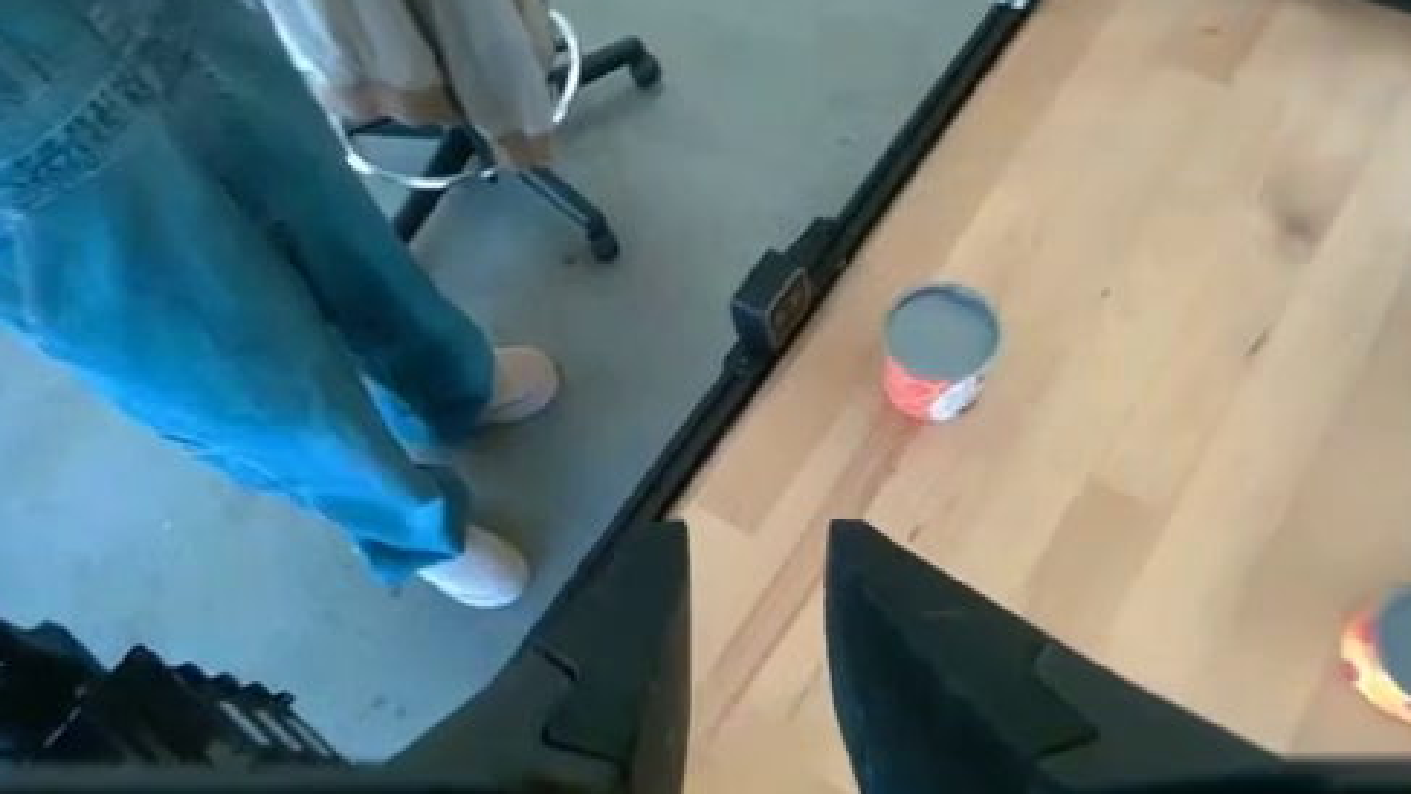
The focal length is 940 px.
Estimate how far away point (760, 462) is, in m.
0.574
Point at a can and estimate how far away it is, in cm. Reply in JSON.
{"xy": [940, 323], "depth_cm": 53.2}
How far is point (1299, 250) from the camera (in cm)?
56.9
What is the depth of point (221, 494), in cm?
155.3
